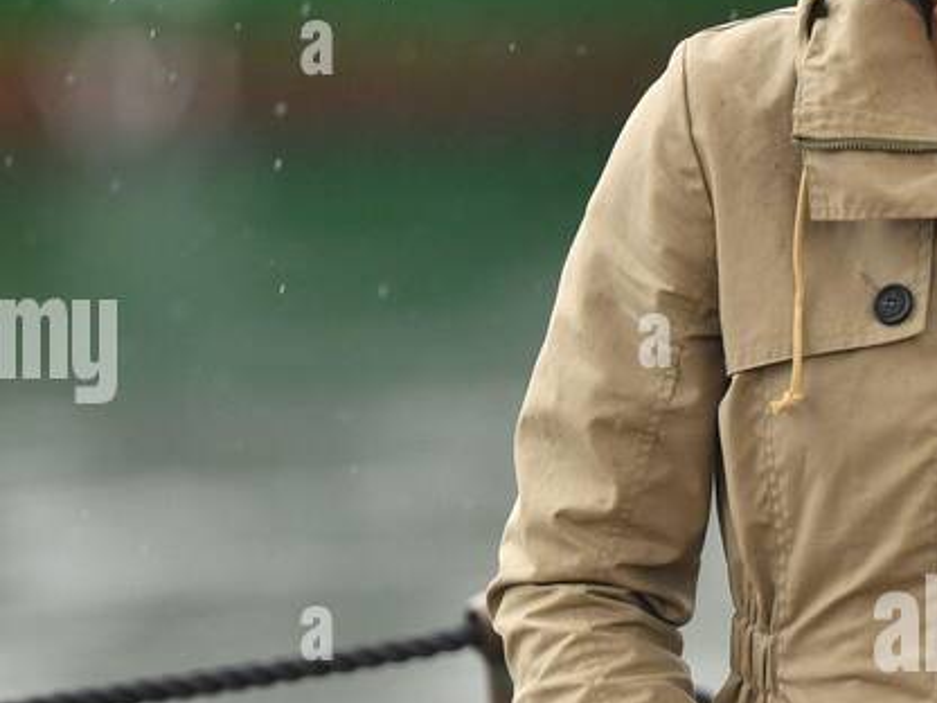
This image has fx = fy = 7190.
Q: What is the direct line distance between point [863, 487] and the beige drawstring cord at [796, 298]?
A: ~0.10 meters.
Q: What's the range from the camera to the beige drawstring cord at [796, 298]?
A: ~3.58 meters.
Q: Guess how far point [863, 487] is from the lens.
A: ~3.59 meters.
